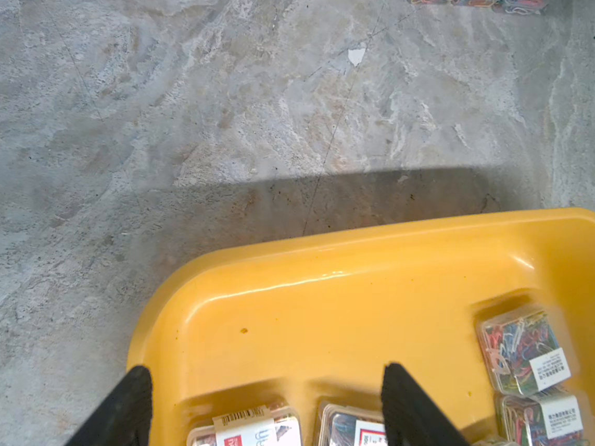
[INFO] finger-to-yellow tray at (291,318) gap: 159 millimetres
